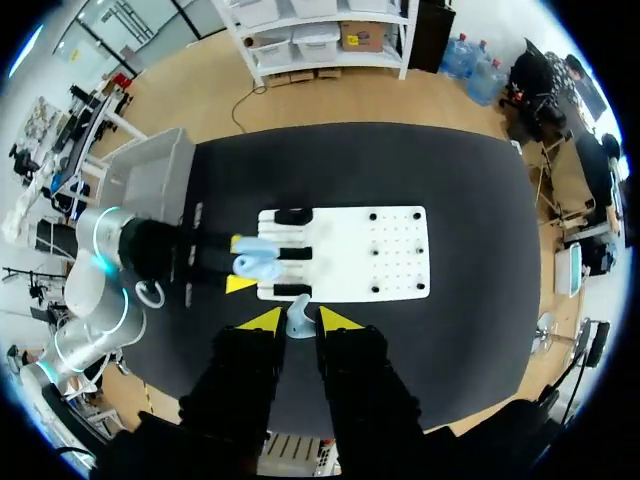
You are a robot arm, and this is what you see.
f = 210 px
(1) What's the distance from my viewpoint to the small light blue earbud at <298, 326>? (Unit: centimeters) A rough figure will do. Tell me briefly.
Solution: 10 cm or so.
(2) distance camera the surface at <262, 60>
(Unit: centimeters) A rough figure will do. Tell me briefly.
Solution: 115 cm or so.
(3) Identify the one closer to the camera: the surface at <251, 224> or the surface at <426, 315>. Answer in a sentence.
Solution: That's the surface at <426, 315>.
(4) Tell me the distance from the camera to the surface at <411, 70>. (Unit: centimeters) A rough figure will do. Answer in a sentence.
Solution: That's 122 cm.
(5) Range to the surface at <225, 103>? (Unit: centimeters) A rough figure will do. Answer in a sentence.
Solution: It's roughly 145 cm from the lens.
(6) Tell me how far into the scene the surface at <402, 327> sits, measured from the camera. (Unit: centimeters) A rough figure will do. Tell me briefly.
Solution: Maybe 31 cm.
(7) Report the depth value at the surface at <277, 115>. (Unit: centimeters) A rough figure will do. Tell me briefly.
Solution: About 133 cm from the camera.
